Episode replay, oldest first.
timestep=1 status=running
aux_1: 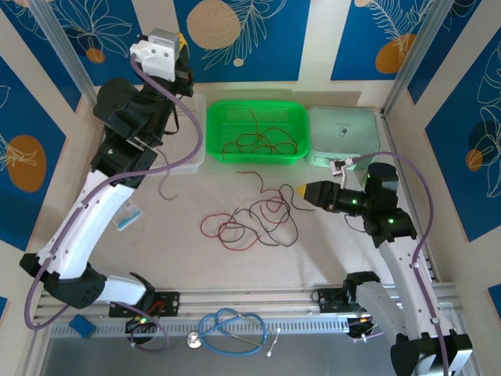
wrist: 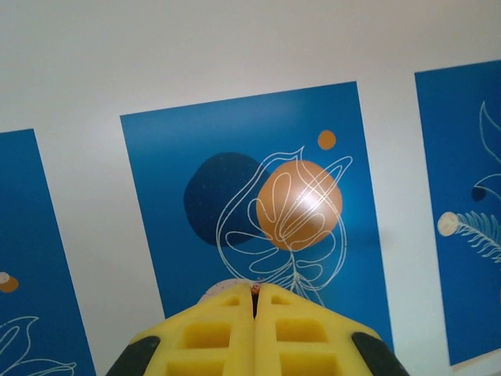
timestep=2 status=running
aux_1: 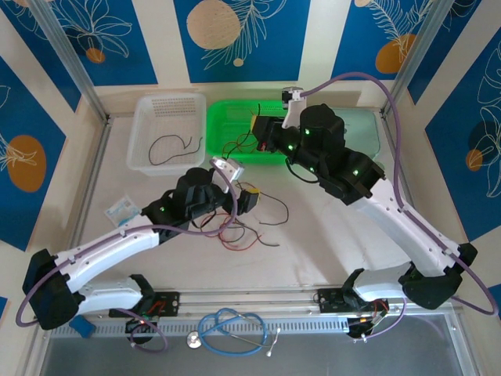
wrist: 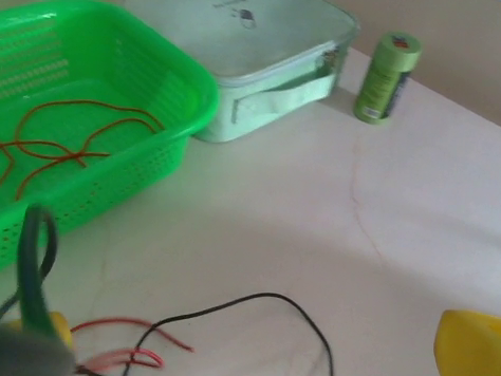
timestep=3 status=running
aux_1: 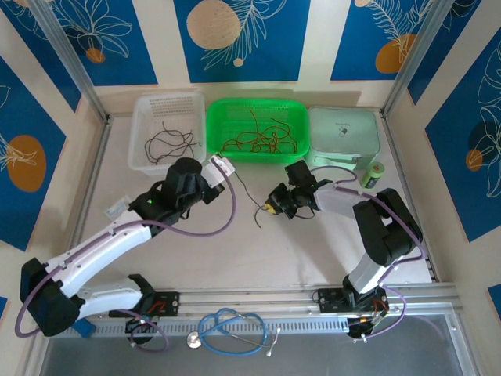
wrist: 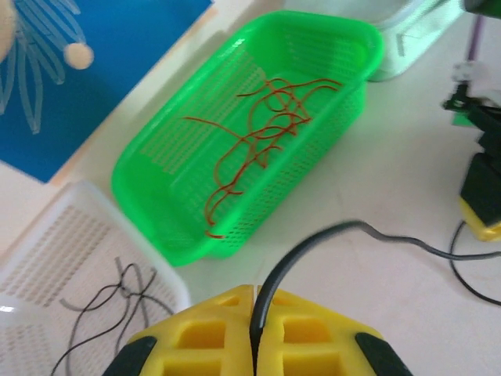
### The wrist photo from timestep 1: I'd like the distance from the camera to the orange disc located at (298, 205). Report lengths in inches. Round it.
22 in

